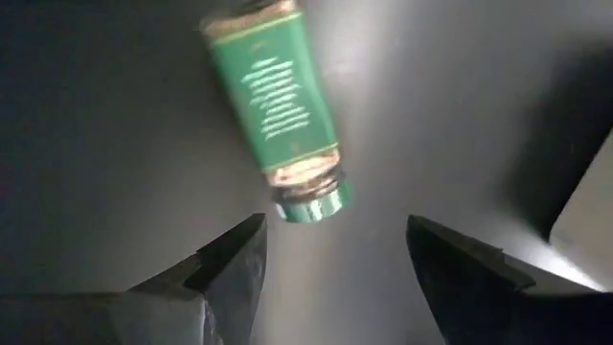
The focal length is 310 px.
**Let me know the depth of the jar seen at column 278, row 105. I need it in centimeters.**
13.4

**Depth-wise, the spot at column 227, row 27 or the spot at column 108, row 140: which comes first?**
spot at column 227, row 27

**The spot at column 73, row 284 is how far from the camera in centimeters?**
19.8

